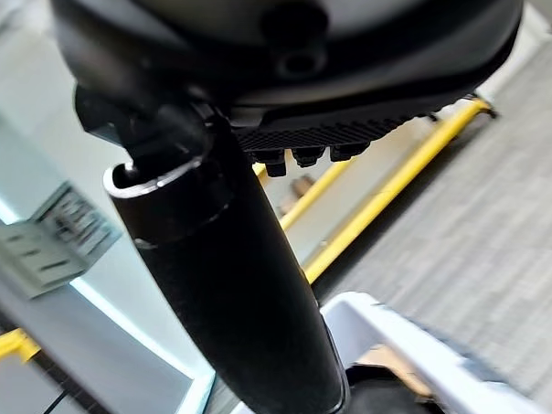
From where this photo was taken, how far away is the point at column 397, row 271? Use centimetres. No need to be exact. It's roughly 118 centimetres from the lens.
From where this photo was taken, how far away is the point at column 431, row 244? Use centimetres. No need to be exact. Looks like 112 centimetres.
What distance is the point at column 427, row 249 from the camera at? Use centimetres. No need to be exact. Looks like 112 centimetres.
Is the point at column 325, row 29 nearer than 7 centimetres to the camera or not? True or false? True
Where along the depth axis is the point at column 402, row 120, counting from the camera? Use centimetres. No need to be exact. 7 centimetres from the camera.
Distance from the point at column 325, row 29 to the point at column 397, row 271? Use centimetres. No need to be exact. That's roughly 129 centimetres.
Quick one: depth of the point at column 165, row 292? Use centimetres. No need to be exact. It's roughly 6 centimetres from the lens.
